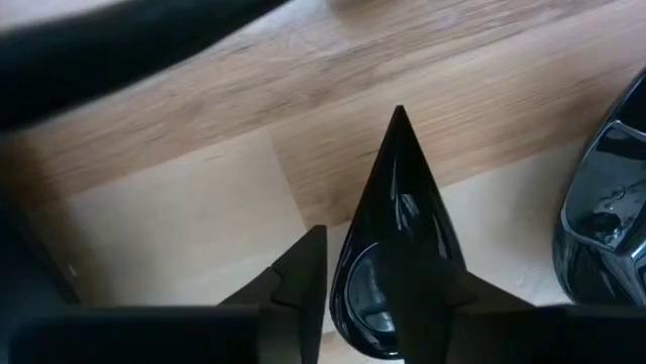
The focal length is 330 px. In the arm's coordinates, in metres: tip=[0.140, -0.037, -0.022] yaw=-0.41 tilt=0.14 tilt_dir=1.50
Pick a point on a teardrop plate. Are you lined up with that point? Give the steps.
Teardrop plate: pixel (398, 228)
Where the gripper would land: (355, 242)
Gap right in the picture: about 0.014 m
Gap up in the picture: about 0.006 m
Picture right, in the arm's axes = (cos(yaw), sin(yaw)) = (cos(-0.41), sin(-0.41)) = (0.917, -0.399)
Picture up, in the arm's axes = (-sin(yaw), cos(yaw)) = (0.399, 0.917)
Move = gap right * picture right + gap up * picture up = 0.014 * (0.917, -0.399) + 0.006 * (0.399, 0.917) = (0.015, 0.000) m
New position = tip + move = (0.140, -0.037) + (0.015, 0.000) = (0.155, -0.037) m
Length of the move = sqrt(0.015^2 + 0.000^2) = 0.015 m
Lined up (within 0.02 m)? 0.015 < 0.02, so yes
